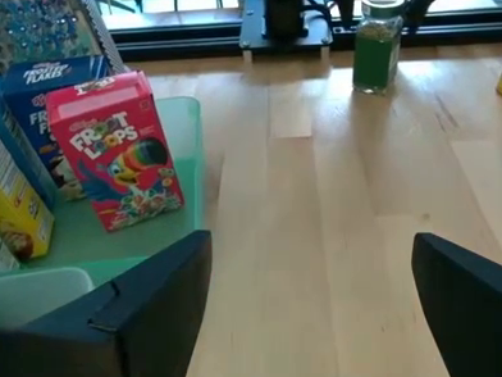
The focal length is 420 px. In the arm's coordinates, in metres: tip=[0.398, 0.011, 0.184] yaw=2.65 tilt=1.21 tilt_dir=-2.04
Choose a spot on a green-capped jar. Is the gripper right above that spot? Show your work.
Green-capped jar: pixel (377, 40)
Going straight down, the gripper lands: below the picture
Error right in the picture ~ 0.099 m
Error up in the picture ~ 0.374 m
Picture right, in the arm's axes = (cos(yaw), sin(yaw)) = (cos(2.65), sin(2.65)) = (-0.882, 0.472)
Picture up, in the arm's axes = (-sin(yaw), cos(yaw)) = (-0.472, -0.882)
Move = error right * picture right + error up * picture up = 0.099 * (-0.882, 0.472) + 0.374 * (-0.472, -0.882) = (-0.264, -0.283) m
Target = tip + move = (0.398, 0.011) + (-0.264, -0.283) = (0.134, -0.272) m
Length of the move = sqrt((-0.264)**2 + (-0.283)**2) = 0.387 m
Lined up (within 0.02 m)? 0.387 >= 0.02, so no
